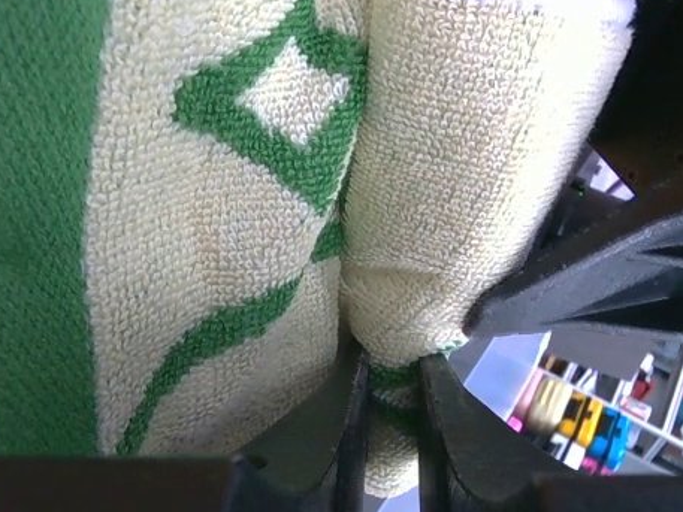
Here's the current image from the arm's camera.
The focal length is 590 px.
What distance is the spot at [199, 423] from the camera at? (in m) 0.105
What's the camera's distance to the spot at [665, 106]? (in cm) 15.6
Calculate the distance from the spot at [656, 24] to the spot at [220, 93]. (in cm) 12.9
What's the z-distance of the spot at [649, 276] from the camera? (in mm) 125
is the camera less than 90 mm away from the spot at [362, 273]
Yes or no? No
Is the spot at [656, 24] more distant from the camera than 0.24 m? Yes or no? No
